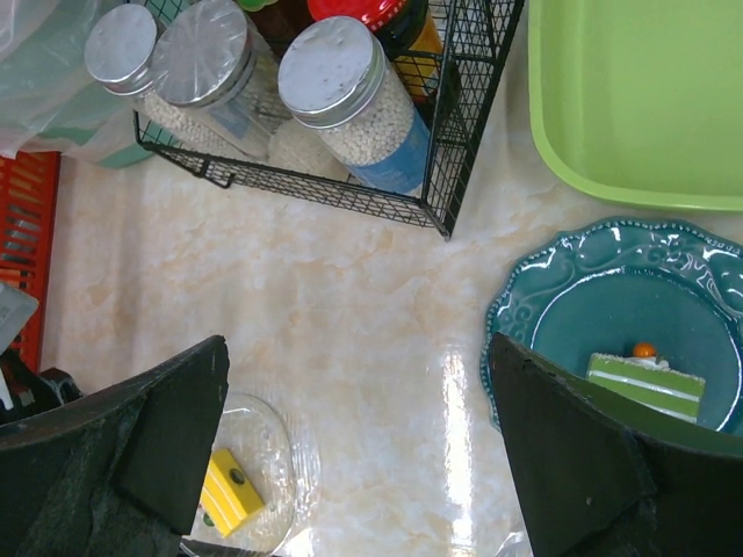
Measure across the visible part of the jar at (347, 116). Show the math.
True size ≈ 5.3 cm
Endpoints: (319, 136), (400, 82)
Size in pixels = sqrt((400 - 319)^2 + (136 - 82)^2) = 97 px
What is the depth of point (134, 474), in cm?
8.7
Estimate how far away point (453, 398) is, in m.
0.364
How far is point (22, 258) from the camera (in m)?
0.524
